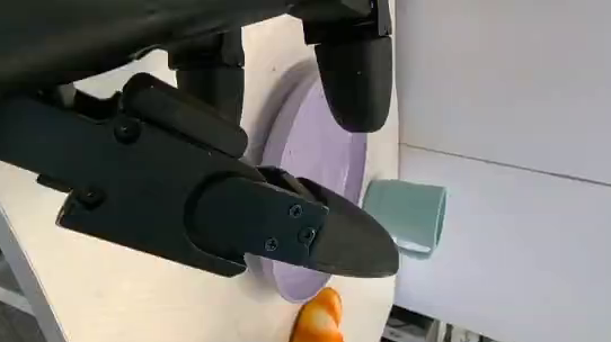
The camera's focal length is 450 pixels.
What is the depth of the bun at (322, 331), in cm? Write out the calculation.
Actual size ≈ 4.9 cm
Endpoints: (291, 333), (342, 331)
Size in the image = √((342 - 291)² + (333 - 331)²) = 51 px
Distance from the camera = focal length × actual size / size in the image = 450 × 4.9 / 51 = 43.2 cm
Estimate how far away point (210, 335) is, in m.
0.28
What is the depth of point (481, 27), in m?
0.59
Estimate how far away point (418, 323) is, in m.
1.62
